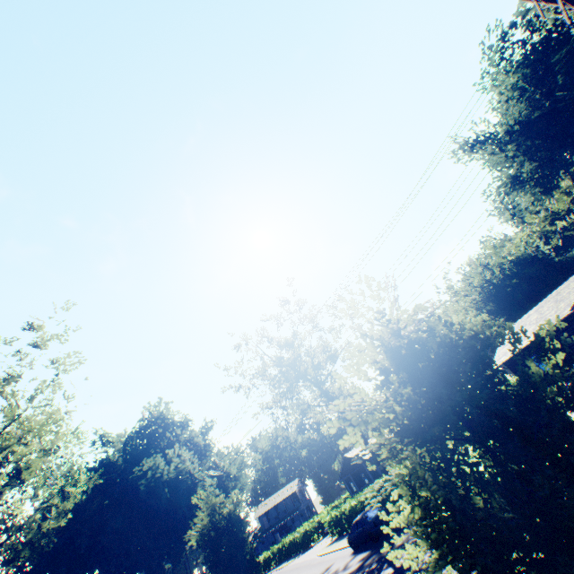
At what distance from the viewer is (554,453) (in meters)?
2.71

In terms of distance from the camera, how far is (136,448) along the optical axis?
37.9 metres

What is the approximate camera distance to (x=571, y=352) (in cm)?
2330

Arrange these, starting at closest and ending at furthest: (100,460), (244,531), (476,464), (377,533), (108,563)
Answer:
(476,464)
(244,531)
(377,533)
(108,563)
(100,460)

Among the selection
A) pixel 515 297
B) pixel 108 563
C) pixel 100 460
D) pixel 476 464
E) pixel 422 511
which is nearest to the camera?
pixel 476 464

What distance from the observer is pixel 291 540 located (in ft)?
143

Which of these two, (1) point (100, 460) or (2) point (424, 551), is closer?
(2) point (424, 551)

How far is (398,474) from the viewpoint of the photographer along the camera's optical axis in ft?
11.7

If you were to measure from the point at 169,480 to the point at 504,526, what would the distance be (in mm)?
41557

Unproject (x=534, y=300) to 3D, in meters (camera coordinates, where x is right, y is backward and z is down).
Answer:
(41.67, -48.41, 2.19)

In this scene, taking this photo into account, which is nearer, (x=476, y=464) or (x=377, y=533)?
(x=476, y=464)

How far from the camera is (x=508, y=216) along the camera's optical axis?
216 feet

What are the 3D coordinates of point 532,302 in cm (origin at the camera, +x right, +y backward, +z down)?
(4153, -4859, 266)

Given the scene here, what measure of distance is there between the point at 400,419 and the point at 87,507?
4005 cm

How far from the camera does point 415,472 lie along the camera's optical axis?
3.07 meters

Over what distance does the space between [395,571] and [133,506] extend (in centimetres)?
3185

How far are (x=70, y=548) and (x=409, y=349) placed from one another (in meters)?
41.1

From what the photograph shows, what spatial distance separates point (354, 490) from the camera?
53656 mm

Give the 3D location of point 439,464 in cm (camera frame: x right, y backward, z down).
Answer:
(157, -296, 183)

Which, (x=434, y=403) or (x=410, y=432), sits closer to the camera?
(x=410, y=432)

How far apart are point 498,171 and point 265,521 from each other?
267ft

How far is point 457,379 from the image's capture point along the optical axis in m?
3.16

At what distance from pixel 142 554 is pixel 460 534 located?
134 feet
